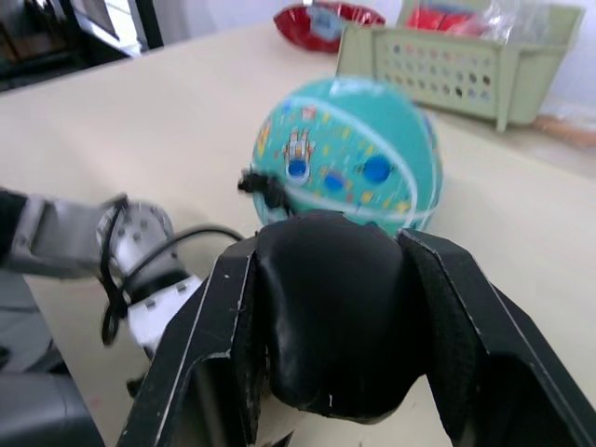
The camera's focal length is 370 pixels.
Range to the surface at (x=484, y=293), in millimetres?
~64 millimetres.

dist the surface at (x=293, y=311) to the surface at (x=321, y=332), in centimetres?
~0.6 centimetres.

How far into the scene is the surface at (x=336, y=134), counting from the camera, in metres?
~0.278 metres.

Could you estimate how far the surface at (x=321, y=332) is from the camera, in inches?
~2.7 inches.

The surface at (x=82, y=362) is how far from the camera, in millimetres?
~300 millimetres.

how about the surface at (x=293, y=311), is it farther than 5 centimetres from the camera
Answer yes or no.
Yes.

